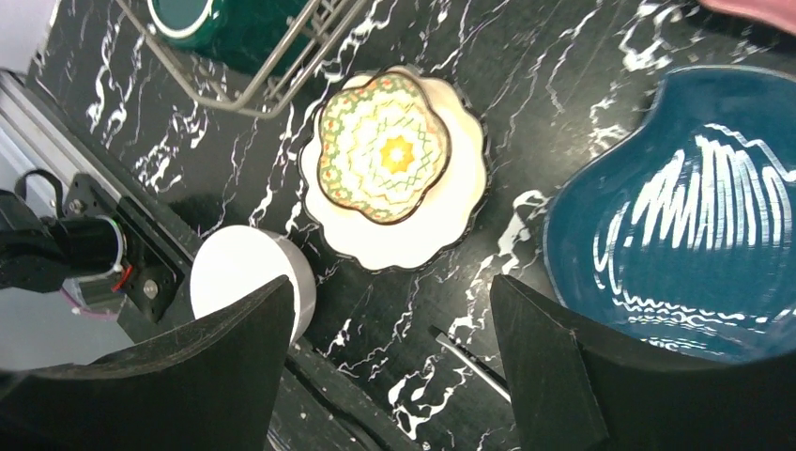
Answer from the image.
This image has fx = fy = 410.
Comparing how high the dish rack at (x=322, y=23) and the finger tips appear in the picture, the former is higher.
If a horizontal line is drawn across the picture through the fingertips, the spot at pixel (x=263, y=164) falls above it.
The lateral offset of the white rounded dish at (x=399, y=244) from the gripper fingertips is 0.9 centimetres right.
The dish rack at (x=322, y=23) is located 26.8 centimetres from the end effector's fingertips.
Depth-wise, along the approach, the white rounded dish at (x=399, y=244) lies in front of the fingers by 8.3 centimetres.
